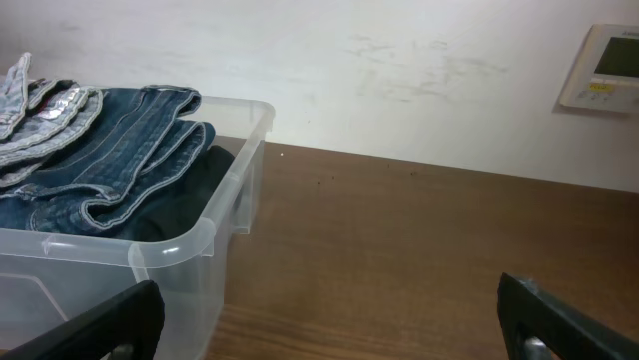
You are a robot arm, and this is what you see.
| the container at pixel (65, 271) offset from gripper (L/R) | 14.3cm to the left. |
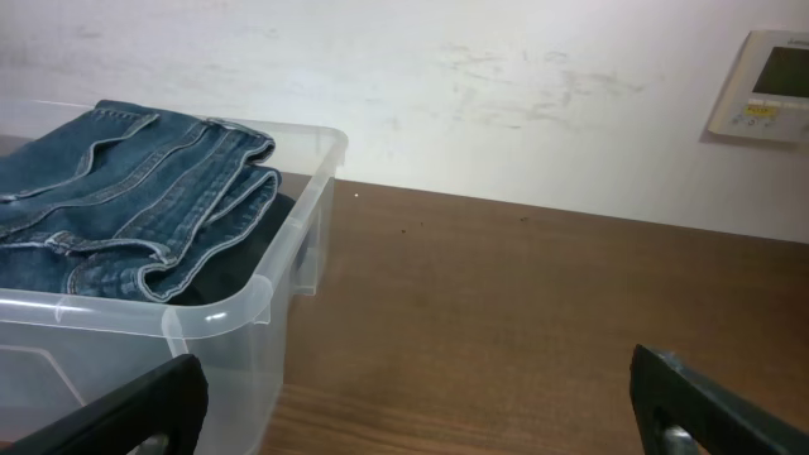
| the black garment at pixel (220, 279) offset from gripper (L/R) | 11.2cm to the left. |
